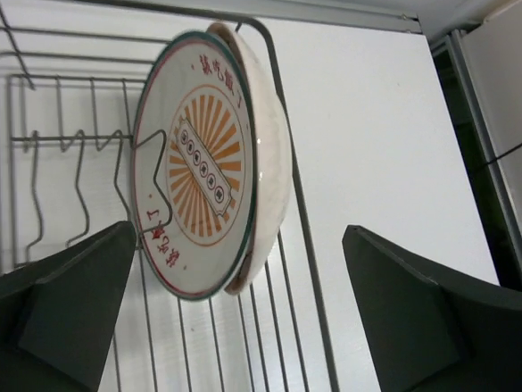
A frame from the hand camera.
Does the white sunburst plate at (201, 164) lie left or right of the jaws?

I'd say left.

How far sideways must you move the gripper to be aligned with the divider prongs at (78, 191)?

It comes to 15.5 cm left.

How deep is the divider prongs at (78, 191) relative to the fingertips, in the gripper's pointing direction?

Close to 13.4 cm.

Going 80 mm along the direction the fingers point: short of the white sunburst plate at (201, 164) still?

yes

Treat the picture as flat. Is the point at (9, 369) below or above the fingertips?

In the picture, the point at (9, 369) is below the fingertips.

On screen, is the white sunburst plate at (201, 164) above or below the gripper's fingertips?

In the image, the white sunburst plate at (201, 164) is above the gripper's fingertips.

